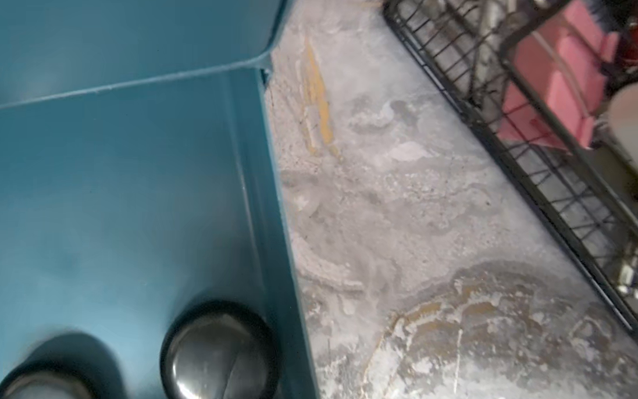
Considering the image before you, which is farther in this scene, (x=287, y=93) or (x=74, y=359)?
(x=287, y=93)

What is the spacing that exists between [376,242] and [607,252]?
0.337ft

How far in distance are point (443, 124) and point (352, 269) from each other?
0.078m

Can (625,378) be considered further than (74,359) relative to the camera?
Yes

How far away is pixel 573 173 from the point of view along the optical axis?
22.0 centimetres

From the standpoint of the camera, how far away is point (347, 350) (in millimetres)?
185

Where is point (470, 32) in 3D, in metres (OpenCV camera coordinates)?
(0.062, -0.068, 0.202)

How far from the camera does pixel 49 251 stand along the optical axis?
0.149m

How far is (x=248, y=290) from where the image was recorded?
0.568 ft

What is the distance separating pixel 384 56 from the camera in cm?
20.7

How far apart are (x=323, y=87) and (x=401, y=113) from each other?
3.9cm

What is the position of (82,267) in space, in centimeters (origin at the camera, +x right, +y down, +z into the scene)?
(-10.5, 2.8, 15.3)

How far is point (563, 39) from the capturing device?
0.189 meters

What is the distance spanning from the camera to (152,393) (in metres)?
0.158

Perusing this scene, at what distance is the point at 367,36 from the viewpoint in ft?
0.675

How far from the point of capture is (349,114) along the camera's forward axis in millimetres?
199

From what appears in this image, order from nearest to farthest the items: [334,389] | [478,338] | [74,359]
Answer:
[74,359] < [334,389] < [478,338]

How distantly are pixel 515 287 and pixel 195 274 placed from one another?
14.7 cm

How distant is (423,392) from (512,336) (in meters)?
0.047

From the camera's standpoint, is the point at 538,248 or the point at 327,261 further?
the point at 538,248

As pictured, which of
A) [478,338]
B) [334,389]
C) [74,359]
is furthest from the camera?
[478,338]

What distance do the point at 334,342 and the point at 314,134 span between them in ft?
0.297

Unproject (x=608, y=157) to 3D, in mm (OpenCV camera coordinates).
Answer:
(112, -15, 199)
